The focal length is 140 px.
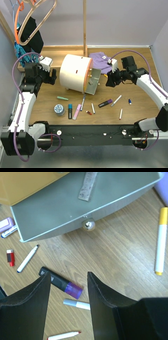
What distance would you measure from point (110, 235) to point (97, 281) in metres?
0.187

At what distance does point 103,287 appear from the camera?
0.325ft

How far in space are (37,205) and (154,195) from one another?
8.60 inches

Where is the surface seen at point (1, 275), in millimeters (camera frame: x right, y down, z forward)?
(-216, 50, 342)

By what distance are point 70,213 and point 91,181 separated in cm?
6.7

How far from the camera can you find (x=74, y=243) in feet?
0.978

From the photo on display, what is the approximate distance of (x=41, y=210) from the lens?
25.7 cm

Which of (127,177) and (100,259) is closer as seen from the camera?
(127,177)

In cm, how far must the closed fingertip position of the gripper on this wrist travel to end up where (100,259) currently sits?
15.2

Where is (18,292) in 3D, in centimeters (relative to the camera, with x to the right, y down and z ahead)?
(-4.4, 2.4, 8.9)

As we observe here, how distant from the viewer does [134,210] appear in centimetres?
27.1

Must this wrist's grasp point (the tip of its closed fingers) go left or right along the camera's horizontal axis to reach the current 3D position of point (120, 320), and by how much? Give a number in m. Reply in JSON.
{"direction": "right", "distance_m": 0.031}

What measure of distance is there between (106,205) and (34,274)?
23.1 cm

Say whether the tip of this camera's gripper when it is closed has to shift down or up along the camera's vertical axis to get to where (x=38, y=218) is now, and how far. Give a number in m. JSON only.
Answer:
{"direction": "up", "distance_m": 0.091}

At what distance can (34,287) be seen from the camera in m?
0.098

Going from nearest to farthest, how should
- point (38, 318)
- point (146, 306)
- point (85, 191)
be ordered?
point (146, 306), point (38, 318), point (85, 191)

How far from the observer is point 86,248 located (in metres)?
0.294

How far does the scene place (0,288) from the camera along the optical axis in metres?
0.347

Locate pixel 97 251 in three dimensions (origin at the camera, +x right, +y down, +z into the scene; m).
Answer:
(0.027, -0.009, 0.291)

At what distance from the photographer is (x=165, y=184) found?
24.2cm

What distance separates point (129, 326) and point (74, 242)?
260 mm

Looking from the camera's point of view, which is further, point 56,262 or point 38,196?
point 56,262

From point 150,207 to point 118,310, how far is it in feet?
0.887

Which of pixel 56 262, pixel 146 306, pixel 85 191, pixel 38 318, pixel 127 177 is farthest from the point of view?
pixel 56 262

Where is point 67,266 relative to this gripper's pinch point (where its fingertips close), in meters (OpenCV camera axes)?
(-0.020, 0.003, 0.157)

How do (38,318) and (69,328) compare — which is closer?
(38,318)

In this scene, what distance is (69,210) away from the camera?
10.44 inches
